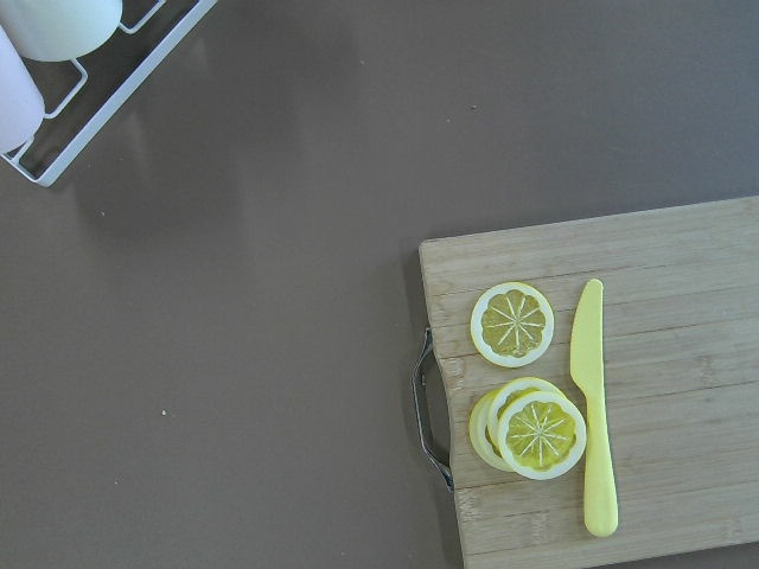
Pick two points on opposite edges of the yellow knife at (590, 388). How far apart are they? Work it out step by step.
Real span ≈ 16.8 cm
Endpoints: (583, 286), (600, 536)
Span in the image = √((600 − 583)² + (536 − 286)²) = 251 px
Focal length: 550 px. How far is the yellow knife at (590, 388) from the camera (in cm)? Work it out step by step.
Depth = focal length × real span / span in the image = 550 × 16.8 / 251 = 36.8 cm
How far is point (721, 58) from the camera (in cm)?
42.0
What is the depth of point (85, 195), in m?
0.409
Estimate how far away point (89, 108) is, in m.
0.413
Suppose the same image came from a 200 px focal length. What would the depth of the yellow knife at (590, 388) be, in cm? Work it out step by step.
Depth = focal length × real span / span in the image = 200 × 16.8 / 251 = 13.4 cm
